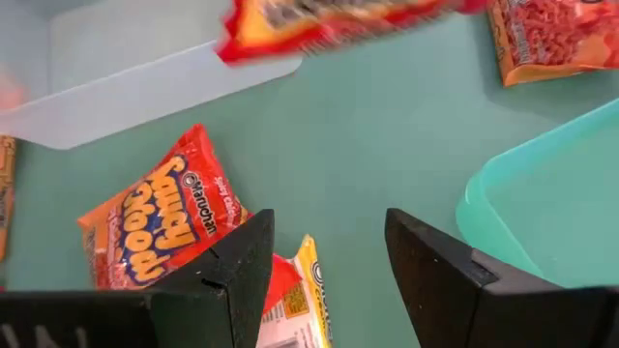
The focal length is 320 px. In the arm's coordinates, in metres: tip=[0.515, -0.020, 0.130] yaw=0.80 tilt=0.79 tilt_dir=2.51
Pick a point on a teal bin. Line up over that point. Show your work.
Teal bin: at (538, 209)
Spot straight below the gripper: (347, 270)
Error right in the image ≈ 0.134 m
Error up in the image ≈ 0.038 m
Image right, in the arm's axes = (cos(yaw), sin(yaw)) = (cos(0.80), sin(0.80)) = (0.697, 0.717)
Image up, in the arm's axes = (-sin(yaw), cos(yaw)) = (-0.717, 0.697)
Move = error right × image right + error up × image up = 0.134 × (0.697, 0.717) + 0.038 × (-0.717, 0.697) = (0.066, 0.123) m
Target = tip + move = (0.515, -0.020) + (0.066, 0.123) = (0.581, 0.103) m
Distance to move = √(0.066² + 0.123²) = 0.140 m
Already lined up (within 0.02 m)? 0.140 ≥ 0.02, so no
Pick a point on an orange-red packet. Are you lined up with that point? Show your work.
Orange-red packet: at (164, 220)
Spot straight below the gripper: (347, 270)
Error right in the image ≈ -0.108 m
Error up in the image ≈ 0.025 m
Image right, in the arm's axes = (cos(yaw), sin(yaw)) = (cos(0.80), sin(0.80)) = (0.697, 0.717)
Image up, in the arm's axes = (-sin(yaw), cos(yaw)) = (-0.717, 0.697)
Move = error right × image right + error up × image up = -0.108 × (0.697, 0.717) + 0.025 × (-0.717, 0.697) = (-0.093, -0.060) m
Target = tip + move = (0.515, -0.020) + (-0.093, -0.060) = (0.422, -0.080) m
Distance to move = √((-0.093)² + (-0.060)²) = 0.111 m
Lined up (within 0.02 m)? 0.111 ≥ 0.02, so no
